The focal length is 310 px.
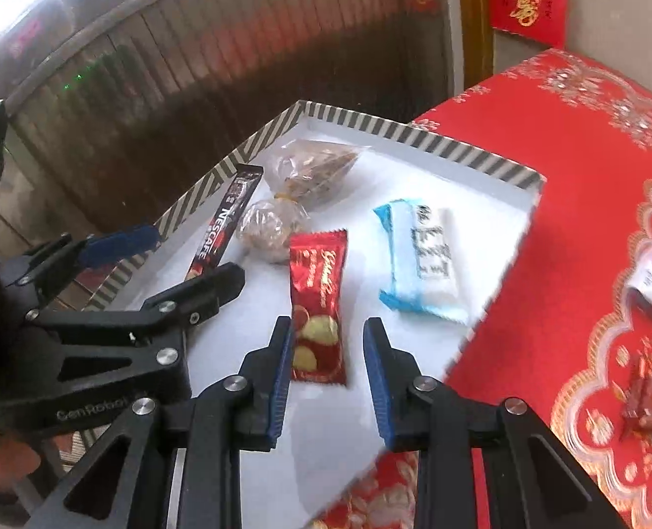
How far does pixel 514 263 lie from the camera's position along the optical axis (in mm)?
165

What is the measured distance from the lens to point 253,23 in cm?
28.7

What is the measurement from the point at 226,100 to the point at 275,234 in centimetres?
27.1

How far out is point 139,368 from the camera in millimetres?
75

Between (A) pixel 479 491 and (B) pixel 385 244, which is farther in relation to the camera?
(B) pixel 385 244

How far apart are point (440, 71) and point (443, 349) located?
23.92 inches

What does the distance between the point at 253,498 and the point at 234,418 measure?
106 millimetres

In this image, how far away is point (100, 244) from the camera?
0.476 ft

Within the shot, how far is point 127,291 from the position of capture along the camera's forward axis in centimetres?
21.6

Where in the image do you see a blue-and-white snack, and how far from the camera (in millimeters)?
[423,260], 156 millimeters

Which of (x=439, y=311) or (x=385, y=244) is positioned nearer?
(x=439, y=311)

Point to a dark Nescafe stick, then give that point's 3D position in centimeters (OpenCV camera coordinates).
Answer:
[224,233], at (-6.7, -2.0, 19.4)

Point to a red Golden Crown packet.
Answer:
(318,312)

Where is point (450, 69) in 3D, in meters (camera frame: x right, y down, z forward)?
(0.267, -0.416, 0.517)

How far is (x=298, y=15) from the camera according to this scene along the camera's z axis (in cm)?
30.9

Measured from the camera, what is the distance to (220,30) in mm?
273

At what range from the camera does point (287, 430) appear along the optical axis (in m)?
0.146

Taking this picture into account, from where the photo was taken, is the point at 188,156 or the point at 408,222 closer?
the point at 408,222

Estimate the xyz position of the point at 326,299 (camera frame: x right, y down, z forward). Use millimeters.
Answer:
(0, 18, 156)

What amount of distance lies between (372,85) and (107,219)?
1.533 ft

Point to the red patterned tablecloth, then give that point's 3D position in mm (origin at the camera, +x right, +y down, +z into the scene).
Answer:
(578, 178), at (210, -69, 181)
